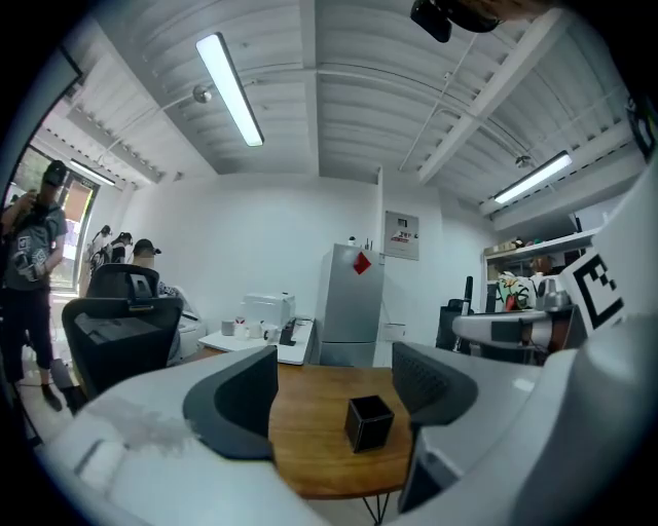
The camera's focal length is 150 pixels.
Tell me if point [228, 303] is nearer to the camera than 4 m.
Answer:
yes
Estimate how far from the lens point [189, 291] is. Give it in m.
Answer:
1.69 m
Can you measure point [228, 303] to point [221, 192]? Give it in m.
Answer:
1.62 m
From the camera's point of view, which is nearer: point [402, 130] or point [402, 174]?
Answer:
point [402, 130]
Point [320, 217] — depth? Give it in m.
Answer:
1.90 m
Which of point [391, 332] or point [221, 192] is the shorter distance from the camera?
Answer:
point [391, 332]
